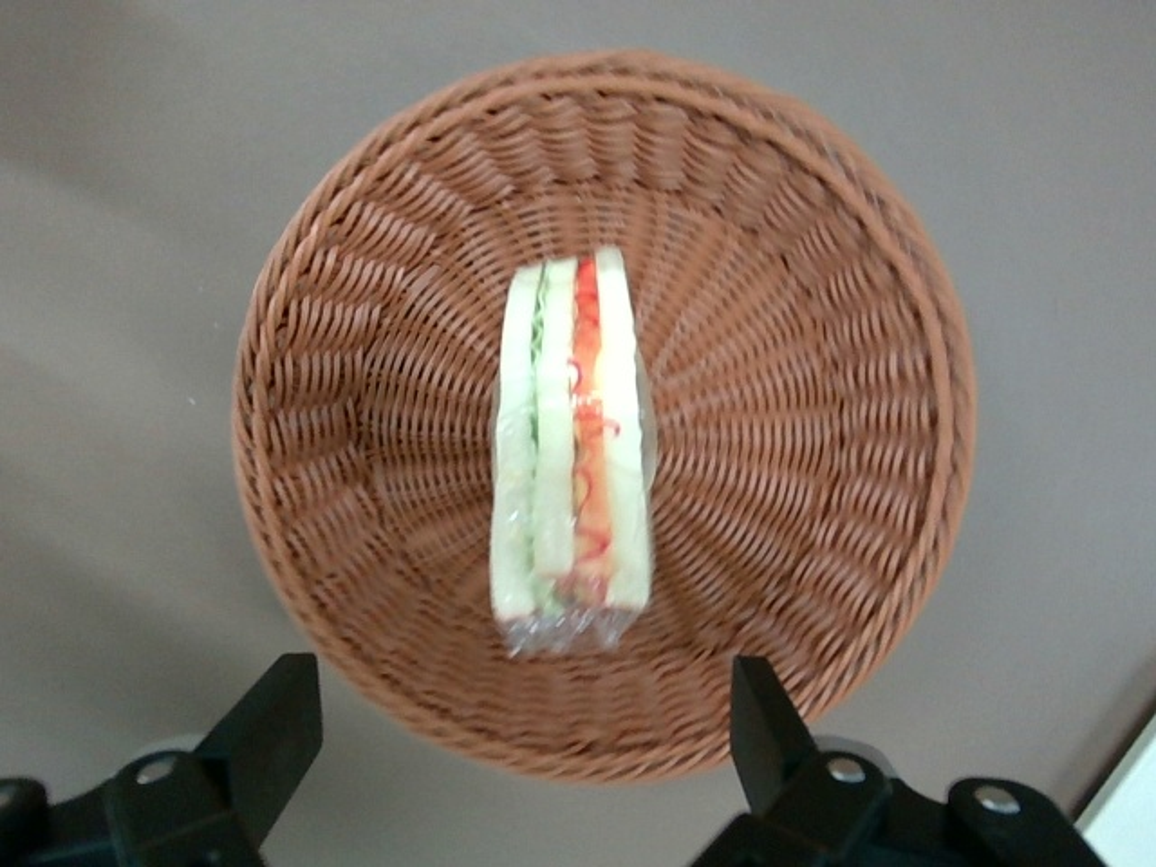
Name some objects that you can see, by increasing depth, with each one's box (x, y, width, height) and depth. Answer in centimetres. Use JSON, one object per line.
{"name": "wrapped sandwich", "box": [491, 247, 161, 405], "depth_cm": 21.2}
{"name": "brown wicker basket", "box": [235, 52, 739, 730], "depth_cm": 30.5}

